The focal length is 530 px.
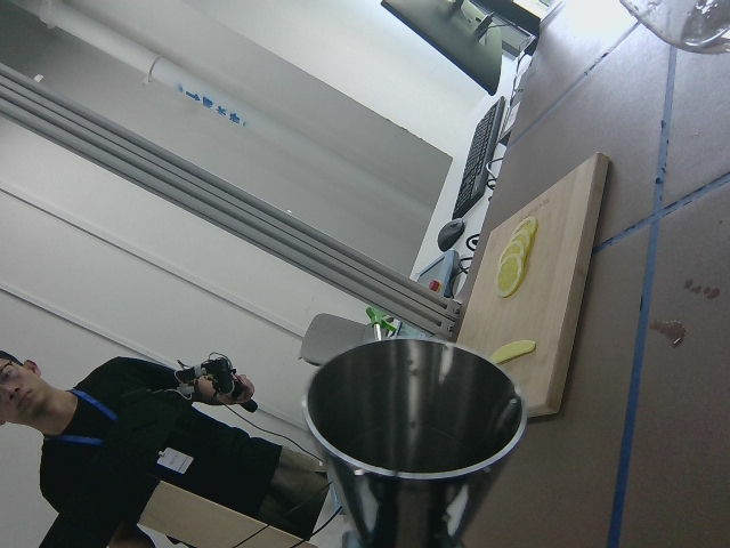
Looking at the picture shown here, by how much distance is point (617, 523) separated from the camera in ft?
1.24

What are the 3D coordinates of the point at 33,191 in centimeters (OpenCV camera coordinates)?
(-160.5, -41.5, 255.8)

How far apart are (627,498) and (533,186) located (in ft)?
1.75

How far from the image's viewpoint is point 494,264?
0.76 metres

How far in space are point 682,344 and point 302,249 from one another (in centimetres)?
51.5

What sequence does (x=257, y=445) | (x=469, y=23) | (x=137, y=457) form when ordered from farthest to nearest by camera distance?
(x=257, y=445) → (x=469, y=23) → (x=137, y=457)

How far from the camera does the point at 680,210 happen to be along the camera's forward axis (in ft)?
1.56

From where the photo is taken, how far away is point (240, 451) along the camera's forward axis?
1.61 m

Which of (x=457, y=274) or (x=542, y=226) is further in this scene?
(x=457, y=274)

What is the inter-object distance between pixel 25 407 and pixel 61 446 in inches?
6.12

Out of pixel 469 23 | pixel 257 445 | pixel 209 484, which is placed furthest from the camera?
pixel 257 445

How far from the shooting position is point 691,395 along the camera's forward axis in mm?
371

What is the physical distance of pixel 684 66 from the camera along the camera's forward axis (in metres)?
0.58

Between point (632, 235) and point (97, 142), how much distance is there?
26.88 inches

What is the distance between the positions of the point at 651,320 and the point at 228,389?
3.499 ft

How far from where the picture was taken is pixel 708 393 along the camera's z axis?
35.9 cm

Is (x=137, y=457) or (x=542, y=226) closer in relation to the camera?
(x=542, y=226)

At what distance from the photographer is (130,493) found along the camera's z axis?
1.14 meters

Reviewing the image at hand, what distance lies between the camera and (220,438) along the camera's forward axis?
5.302ft

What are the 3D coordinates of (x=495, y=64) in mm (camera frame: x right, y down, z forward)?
(311, -507, 1267)

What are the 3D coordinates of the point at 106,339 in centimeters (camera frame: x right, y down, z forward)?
(-119.1, 28.8, 243.9)

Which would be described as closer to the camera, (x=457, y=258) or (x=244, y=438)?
(x=457, y=258)

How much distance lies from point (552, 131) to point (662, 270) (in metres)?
0.45
